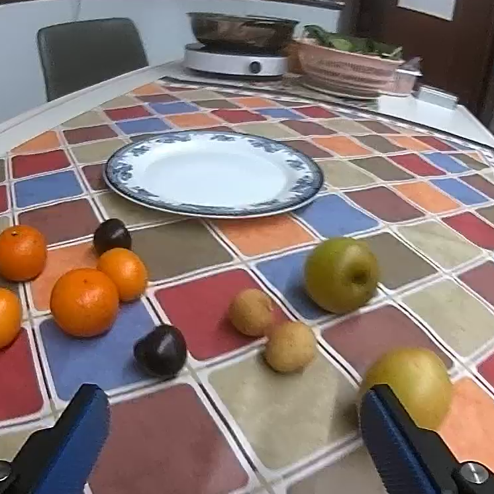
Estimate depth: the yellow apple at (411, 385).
about 16.5 centimeters
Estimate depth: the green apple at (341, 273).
about 23.4 centimeters
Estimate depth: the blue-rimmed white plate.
about 40.4 centimeters
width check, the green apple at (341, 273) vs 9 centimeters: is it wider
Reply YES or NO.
NO
